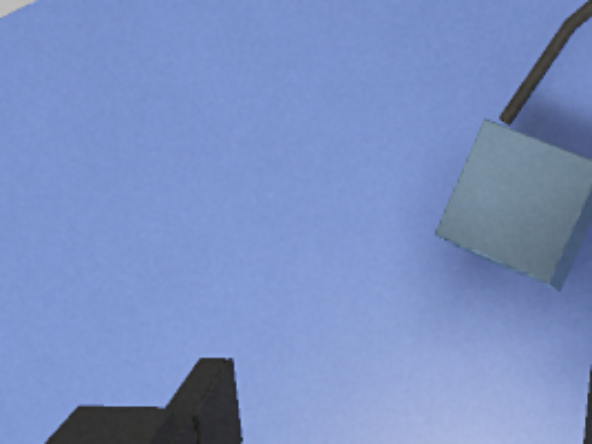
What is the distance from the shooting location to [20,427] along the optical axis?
1.063 feet

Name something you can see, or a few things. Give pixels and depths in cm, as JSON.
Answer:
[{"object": "block", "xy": [522, 204], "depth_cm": 21.6}]

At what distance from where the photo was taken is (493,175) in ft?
0.724

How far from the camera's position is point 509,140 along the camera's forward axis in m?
0.220

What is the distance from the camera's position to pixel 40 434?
1.050 ft
